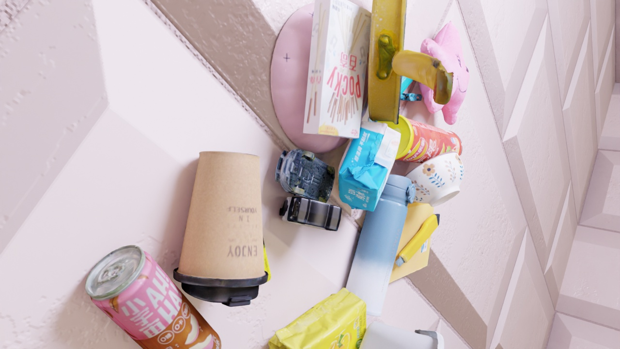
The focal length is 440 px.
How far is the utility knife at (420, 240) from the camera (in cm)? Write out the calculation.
Edge pixels: (439, 214), (397, 266)
Actual size across the line of sight ≈ 12.7 cm
Apparent size = √((439 − 397)² + (266 − 214)²) = 67 px
Distance = focal length × actual size / apparent size = 440 × 12.7 / 67 = 83.4 cm
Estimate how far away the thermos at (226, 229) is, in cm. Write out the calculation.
Edge pixels: (247, 154), (215, 302)
Actual size across the line of sight ≈ 15.2 cm
Apparent size = √((247 − 215)² + (302 − 154)²) = 151 px
Distance = focal length × actual size / apparent size = 440 × 15.2 / 151 = 44.3 cm
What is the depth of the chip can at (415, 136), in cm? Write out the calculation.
Edge pixels: (378, 121), (461, 150)
Actual size across the line of sight ≈ 15.0 cm
Apparent size = √((461 − 378)² + (150 − 121)²) = 88 px
Distance = focal length × actual size / apparent size = 440 × 15.0 / 88 = 75.0 cm
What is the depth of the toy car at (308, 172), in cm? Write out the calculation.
Edge pixels: (276, 166), (334, 180)
Actual size across the line of sight ≈ 7.6 cm
Apparent size = √((334 − 276)² + (180 − 166)²) = 60 px
Distance = focal length × actual size / apparent size = 440 × 7.6 / 60 = 55.7 cm
